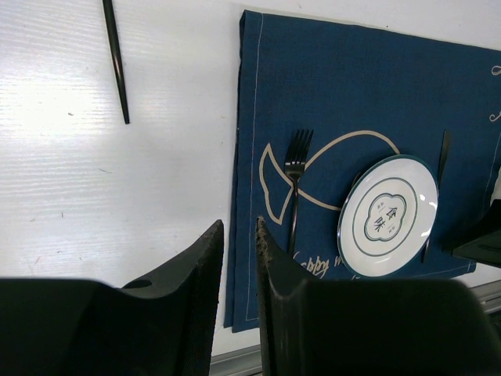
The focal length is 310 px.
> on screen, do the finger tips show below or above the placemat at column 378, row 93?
below
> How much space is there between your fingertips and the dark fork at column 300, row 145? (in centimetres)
22.5 cm
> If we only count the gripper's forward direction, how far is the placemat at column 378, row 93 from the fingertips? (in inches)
9.8 in
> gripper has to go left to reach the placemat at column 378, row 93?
no
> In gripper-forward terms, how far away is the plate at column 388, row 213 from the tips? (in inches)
6.7 in
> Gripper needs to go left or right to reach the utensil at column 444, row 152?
right
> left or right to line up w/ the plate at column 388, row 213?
right
